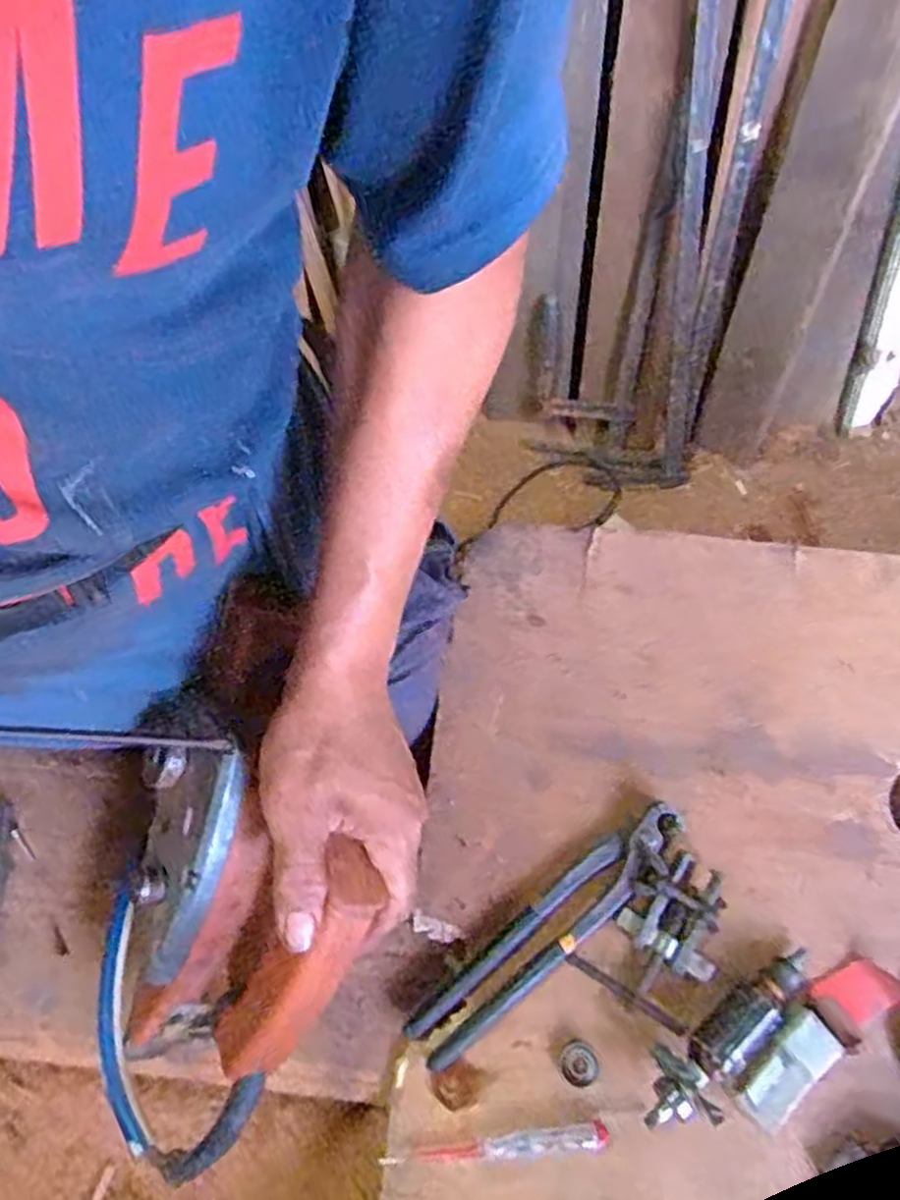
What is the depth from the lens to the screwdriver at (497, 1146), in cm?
47.5
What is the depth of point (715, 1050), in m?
0.463
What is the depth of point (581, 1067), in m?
0.485
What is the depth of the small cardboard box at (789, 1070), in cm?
47.7
